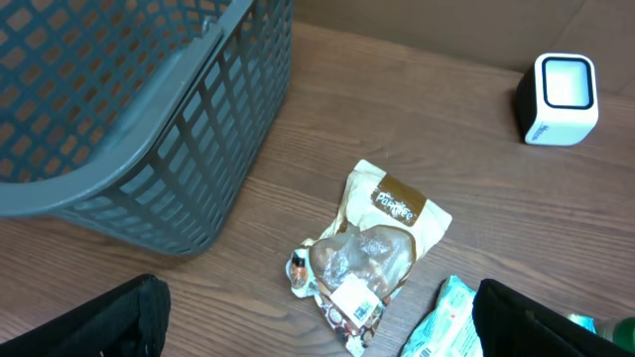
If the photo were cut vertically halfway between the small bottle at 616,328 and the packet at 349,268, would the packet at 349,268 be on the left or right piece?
left
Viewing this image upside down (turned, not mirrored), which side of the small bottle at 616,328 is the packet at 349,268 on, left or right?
right
